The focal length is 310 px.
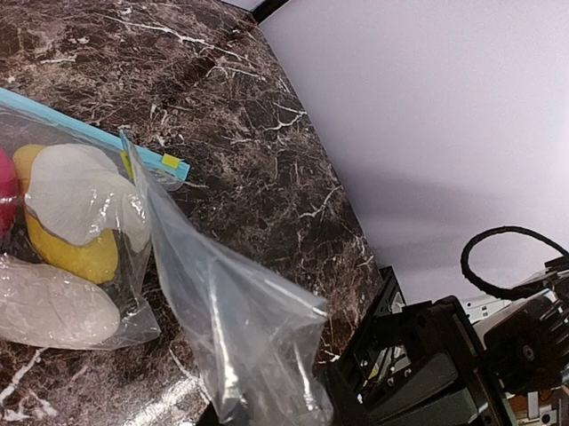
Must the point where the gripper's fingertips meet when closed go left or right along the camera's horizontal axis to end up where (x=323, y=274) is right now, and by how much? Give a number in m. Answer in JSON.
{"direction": "right", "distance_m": 0.070}

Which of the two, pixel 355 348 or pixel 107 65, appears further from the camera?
pixel 355 348

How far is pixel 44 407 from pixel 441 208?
716 millimetres

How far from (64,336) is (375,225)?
2.174 ft

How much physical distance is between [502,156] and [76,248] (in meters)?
0.69

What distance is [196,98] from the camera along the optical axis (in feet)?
1.27

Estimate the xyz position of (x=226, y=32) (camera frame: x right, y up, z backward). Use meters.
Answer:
(-0.097, 0.348, -0.506)

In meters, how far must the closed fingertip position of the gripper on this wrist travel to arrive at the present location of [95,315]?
0.14

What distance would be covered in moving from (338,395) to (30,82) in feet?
1.12

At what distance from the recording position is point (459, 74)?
1.648ft

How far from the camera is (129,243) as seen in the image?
0.659ft

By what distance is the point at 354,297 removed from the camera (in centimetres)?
52.2

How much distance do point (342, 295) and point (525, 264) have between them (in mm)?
457

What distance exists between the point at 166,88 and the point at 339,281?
0.40 meters

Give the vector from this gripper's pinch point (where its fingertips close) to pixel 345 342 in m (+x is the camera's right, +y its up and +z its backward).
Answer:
(0.108, -0.153, -0.364)

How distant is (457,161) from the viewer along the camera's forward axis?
556 mm

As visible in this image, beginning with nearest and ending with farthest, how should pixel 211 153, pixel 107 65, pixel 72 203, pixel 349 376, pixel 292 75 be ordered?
pixel 72 203, pixel 107 65, pixel 211 153, pixel 349 376, pixel 292 75

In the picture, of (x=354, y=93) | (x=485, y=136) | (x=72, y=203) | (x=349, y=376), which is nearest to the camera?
(x=72, y=203)

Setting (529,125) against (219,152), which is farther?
(529,125)

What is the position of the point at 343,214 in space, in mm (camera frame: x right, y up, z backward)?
(132, 0, -598)

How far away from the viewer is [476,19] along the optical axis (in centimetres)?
44.4

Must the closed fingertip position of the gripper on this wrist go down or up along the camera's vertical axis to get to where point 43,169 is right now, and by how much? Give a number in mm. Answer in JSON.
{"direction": "up", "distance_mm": 82}

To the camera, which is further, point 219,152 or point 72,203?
point 219,152

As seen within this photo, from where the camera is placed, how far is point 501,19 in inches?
16.25

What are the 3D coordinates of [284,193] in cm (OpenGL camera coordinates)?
(1.1, 3.3, -46.5)

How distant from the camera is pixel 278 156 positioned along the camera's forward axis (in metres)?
0.49

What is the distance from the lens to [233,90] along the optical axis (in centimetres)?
45.8
